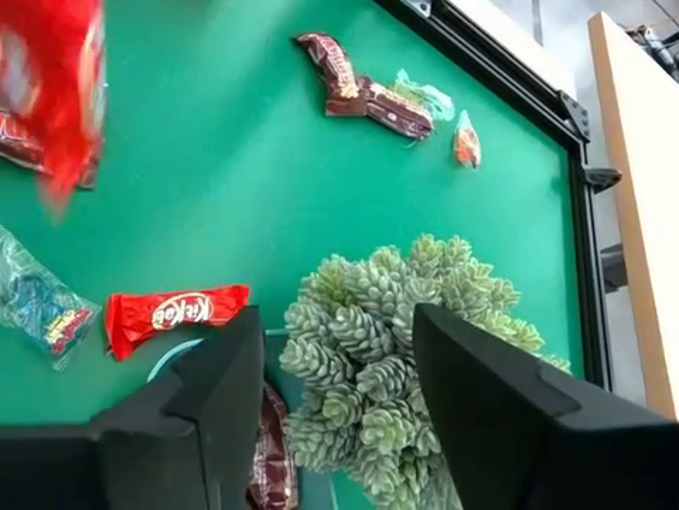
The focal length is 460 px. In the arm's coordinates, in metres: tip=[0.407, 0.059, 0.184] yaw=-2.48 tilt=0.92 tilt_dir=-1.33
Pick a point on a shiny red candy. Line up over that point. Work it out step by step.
Shiny red candy: at (33, 40)
Going straight down, the gripper lands at: (154, 412)
Gap right in the picture ≈ -0.081 m
Gap up in the picture ≈ 0.076 m
Picture right, in the arm's axes = (cos(yaw), sin(yaw)) = (cos(-2.48), sin(-2.48)) = (-0.789, -0.614)
Picture up, in the arm's axes = (-sin(yaw), cos(yaw)) = (0.614, -0.789)
Move = gap right · picture right + gap up · picture up = -0.081 · (-0.789, -0.614) + 0.076 · (0.614, -0.789) = (0.111, -0.010) m
Target = tip + move = (0.407, 0.059) + (0.111, -0.010) = (0.518, 0.049) m
Distance to move = √(0.111² + (-0.010)²) = 0.111 m
Lined up before moving (within 0.02 m)? 0.111 ≥ 0.02, so no
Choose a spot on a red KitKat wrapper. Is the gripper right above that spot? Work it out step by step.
Red KitKat wrapper: at (140, 316)
Going straight down, the gripper lands at: (154, 412)
Gap right in the picture ≈ -0.018 m
Gap up in the picture ≈ 0.047 m
Picture right, in the arm's axes = (cos(yaw), sin(yaw)) = (cos(-2.48), sin(-2.48)) = (-0.789, -0.614)
Picture up, in the arm's axes = (-sin(yaw), cos(yaw)) = (0.614, -0.789)
Move = gap right · picture right + gap up · picture up = -0.018 · (-0.789, -0.614) + 0.047 · (0.614, -0.789) = (0.043, -0.026) m
Target = tip + move = (0.407, 0.059) + (0.043, -0.026) = (0.450, 0.033) m
Distance to move = √(0.043² + (-0.026)²) = 0.050 m
Lined up (within 0.02 m)? 0.050 ≥ 0.02, so no
